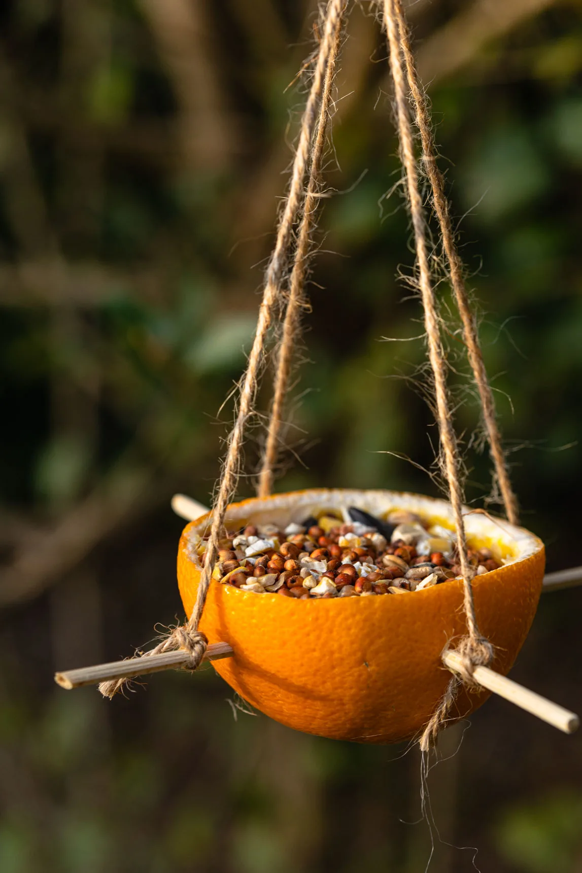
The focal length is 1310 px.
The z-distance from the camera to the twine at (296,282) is 320 mm.
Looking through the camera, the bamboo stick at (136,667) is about 262 mm away.
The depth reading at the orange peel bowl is 276 mm.
